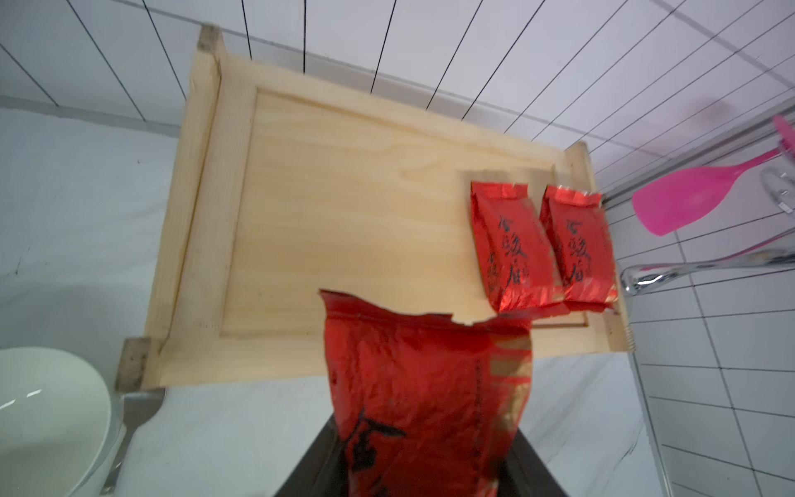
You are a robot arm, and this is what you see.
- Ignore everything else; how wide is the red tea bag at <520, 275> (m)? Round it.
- 0.05 m.
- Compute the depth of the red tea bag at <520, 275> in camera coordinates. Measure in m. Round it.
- 0.19 m.
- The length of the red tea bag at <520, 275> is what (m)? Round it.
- 0.09 m.
